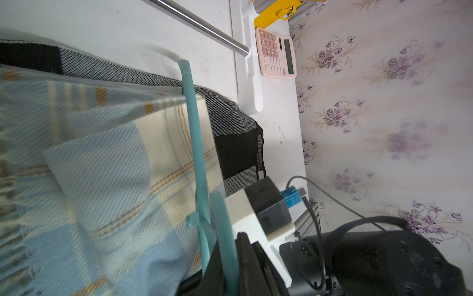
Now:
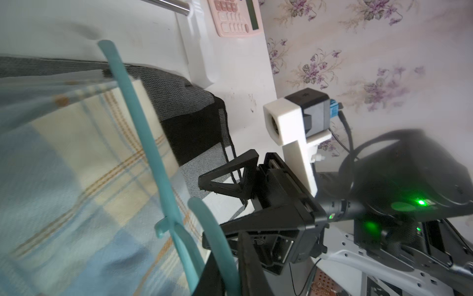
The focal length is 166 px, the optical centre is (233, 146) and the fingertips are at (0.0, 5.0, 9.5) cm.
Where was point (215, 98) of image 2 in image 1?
[257, 125]
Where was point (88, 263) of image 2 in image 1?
[142, 256]
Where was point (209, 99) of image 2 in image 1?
[252, 124]
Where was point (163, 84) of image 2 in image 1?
[221, 106]
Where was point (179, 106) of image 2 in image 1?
[230, 126]
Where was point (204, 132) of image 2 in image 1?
[244, 153]
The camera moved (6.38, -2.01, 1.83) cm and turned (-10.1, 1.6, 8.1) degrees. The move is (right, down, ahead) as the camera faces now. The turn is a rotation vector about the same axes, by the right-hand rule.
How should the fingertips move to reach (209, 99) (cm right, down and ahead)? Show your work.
In image 1: (252, 124)
Lens distortion: small
Without the rotation = (252, 124) rotated by (10.1, -1.6, -8.1) degrees = (242, 91)
Shift in x = 242 - 209 = 33 px
Pixels from centre = 242 - 233 = 9 px
Depth = (focal length * move right - pixels from centre * move ahead) / shift = (166 * 6.38 - 9 * 1.83) / 33 = (1059.08 - 16.47) / 33 = 1042.61 / 33 = 31.6 cm
Right of the camera ≈ -4.7 cm
Down from the camera ≈ -8.4 cm
From the fingertips = (right, down, depth) - fingertips = (-4.7, -8.4, 31.6) - (0.0, 5.0, 9.5) = (-4.7, -13.4, 22.1) cm
Between the fingers? no
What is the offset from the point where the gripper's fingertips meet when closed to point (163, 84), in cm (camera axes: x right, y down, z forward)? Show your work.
In image 1: (221, 106)
Lens distortion: small
Without the rotation = (221, 106) rotated by (10.1, -1.6, -8.1) degrees = (207, 76)
Shift in x = 207 - 163 = 44 px
Pixels from centre = 207 - 233 = -26 px
Depth = (focal length * move right - pixels from centre * move ahead) / shift = (166 * 6.38 - (-26) * 1.83) / 44 = (1059.08 - (-47.58)) / 44 = 1106.66 / 44 = 25.2 cm
Right of the camera ≈ -10.7 cm
Down from the camera ≈ -8.7 cm
From the fingertips = (right, down, depth) - fingertips = (-10.7, -8.7, 25.2) - (0.0, 5.0, 9.5) = (-10.7, -13.7, 15.7) cm
Between the fingers? no
